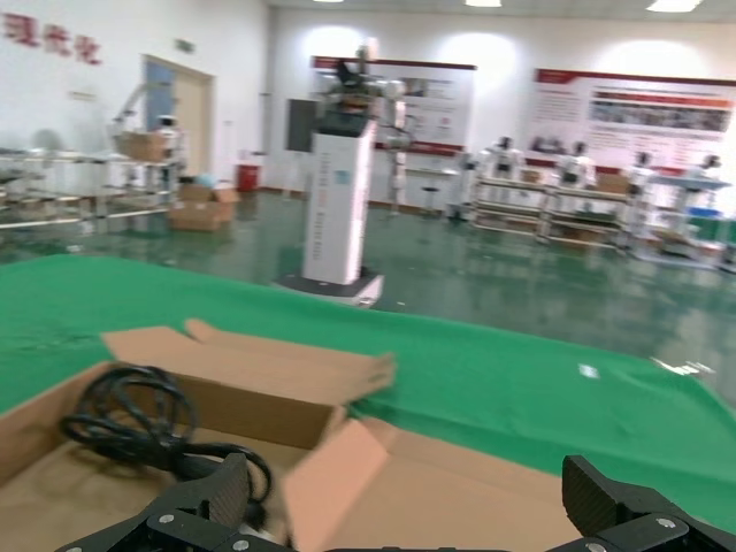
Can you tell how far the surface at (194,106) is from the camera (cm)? Approximately 605 centimeters.
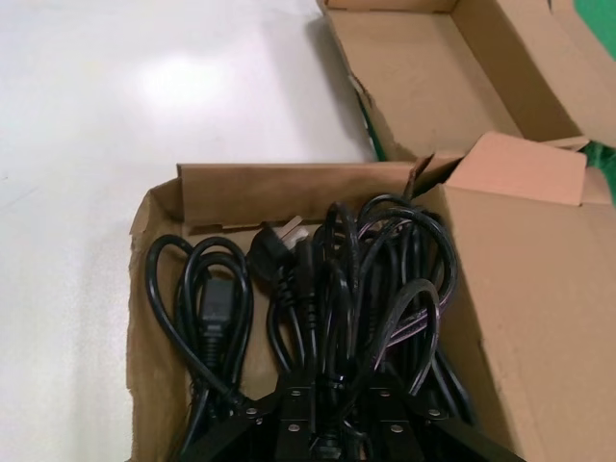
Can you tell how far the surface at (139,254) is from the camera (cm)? Approximately 23 centimeters.
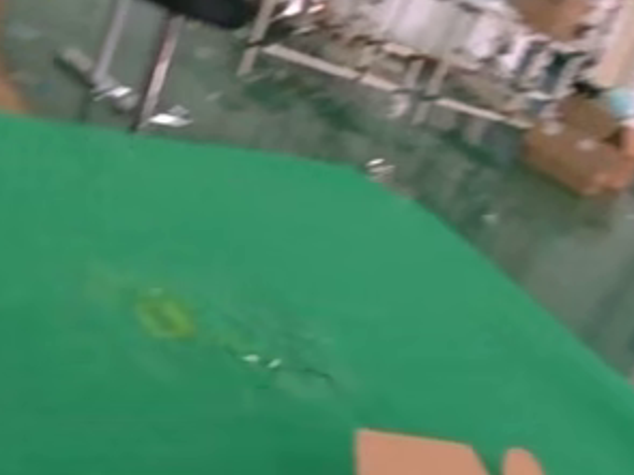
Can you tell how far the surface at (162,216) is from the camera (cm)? Approximately 67 centimeters.
